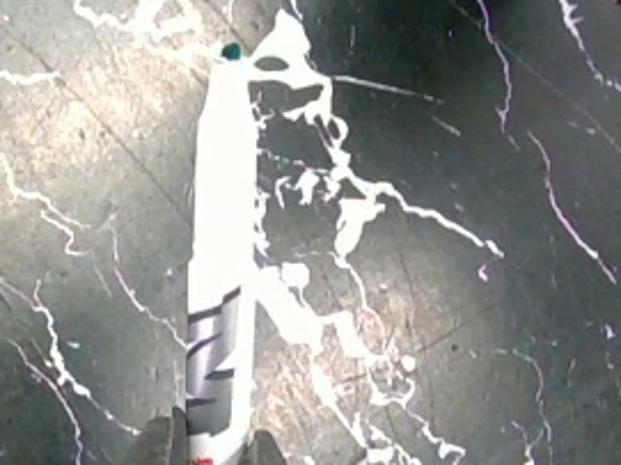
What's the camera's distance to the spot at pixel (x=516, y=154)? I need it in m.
0.28 metres
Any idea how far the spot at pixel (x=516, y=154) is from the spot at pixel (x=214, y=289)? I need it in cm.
17 centimetres
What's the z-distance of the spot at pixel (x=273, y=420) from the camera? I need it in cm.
25 centimetres
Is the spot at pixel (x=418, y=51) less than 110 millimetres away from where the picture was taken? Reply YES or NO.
NO
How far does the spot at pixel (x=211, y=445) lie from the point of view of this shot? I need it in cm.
13 centimetres
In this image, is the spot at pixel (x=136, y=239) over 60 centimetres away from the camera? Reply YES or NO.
NO
